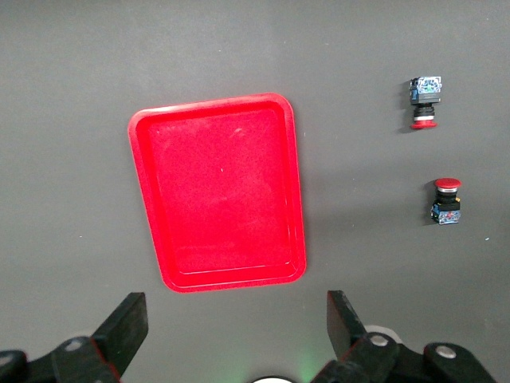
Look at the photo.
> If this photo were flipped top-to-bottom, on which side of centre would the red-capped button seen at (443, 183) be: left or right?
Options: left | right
right
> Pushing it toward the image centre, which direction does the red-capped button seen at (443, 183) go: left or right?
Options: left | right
left
